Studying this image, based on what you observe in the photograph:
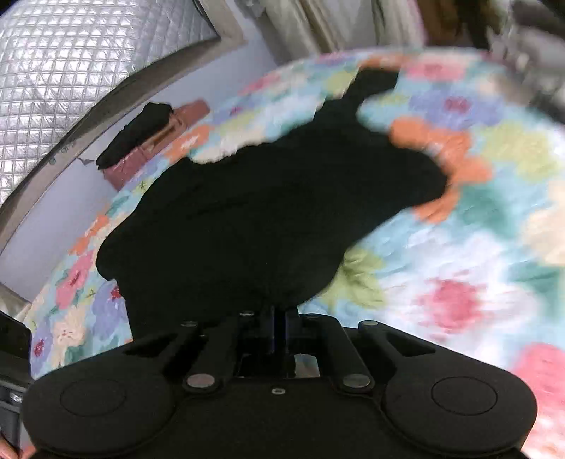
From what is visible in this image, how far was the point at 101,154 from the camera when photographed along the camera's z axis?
2.614ft

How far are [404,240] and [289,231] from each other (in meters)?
0.114

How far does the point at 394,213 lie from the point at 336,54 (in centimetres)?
88.1

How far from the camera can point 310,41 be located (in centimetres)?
108.1

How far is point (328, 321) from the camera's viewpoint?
95 millimetres

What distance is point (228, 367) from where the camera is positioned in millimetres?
61

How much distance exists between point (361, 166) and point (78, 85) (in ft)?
3.496

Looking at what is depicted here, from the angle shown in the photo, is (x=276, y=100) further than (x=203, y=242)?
Yes

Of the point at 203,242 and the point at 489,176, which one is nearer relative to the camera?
the point at 489,176

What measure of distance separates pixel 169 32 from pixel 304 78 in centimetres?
70.9

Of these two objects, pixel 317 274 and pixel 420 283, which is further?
pixel 317 274

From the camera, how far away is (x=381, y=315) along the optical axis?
18.1cm

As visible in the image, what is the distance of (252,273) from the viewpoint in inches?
9.57

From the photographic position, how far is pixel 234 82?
1226 millimetres

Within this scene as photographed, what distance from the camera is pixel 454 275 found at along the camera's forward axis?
0.561ft

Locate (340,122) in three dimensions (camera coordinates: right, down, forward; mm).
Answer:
(104, -194, 386)

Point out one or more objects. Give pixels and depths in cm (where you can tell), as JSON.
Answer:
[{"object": "bedspread", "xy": [459, 247], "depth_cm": 18.2}, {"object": "reddish-brown box", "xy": [159, 141], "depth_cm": 77.1}, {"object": "garment", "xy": [283, 198], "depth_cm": 30.6}, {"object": "quilted silvery panel", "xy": [78, 60]}]

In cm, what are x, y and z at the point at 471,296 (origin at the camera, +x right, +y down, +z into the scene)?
(14.8, 4.1, 15.4)
